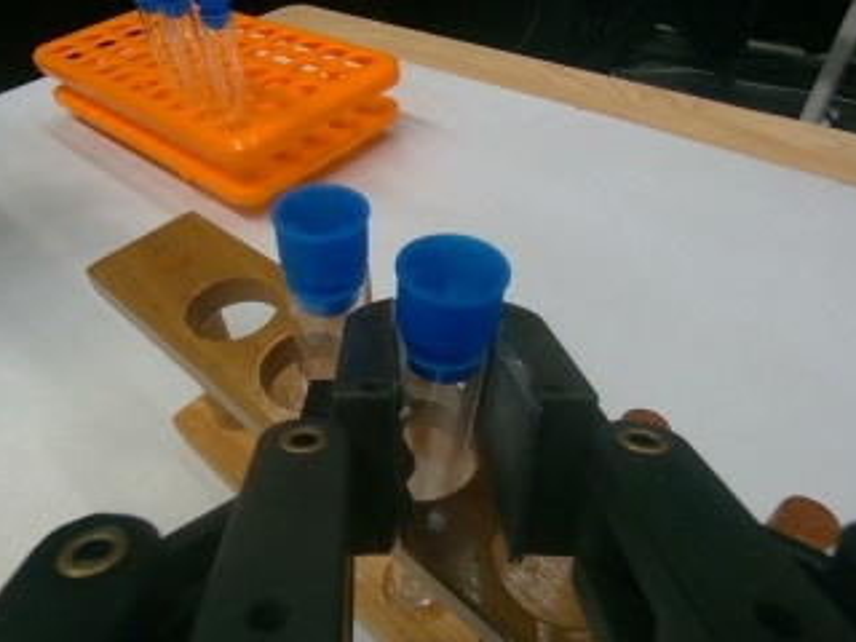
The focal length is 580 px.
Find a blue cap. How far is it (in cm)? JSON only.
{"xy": [450, 268], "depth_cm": 7.9}
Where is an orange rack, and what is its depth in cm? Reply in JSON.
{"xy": [316, 78], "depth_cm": 32.4}
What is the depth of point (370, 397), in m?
0.074
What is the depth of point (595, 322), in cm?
24.1
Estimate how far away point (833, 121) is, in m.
1.413
